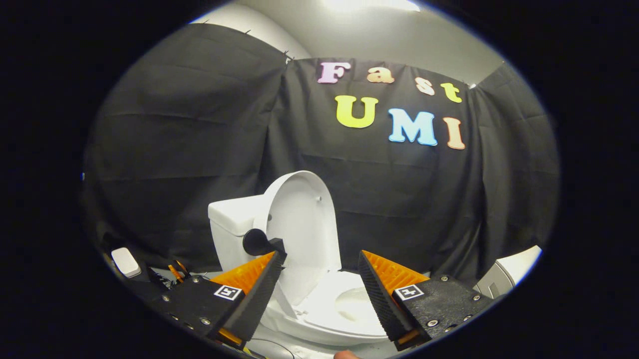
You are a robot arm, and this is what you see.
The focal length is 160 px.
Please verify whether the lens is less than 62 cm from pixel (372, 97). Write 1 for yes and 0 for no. 0
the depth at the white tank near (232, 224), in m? 0.212 m
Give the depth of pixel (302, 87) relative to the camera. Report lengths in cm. 110.9 cm
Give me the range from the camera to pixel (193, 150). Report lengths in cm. 65.9 cm
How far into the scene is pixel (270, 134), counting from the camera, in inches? 40.8 in
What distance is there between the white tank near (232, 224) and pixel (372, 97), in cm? 134.0 cm
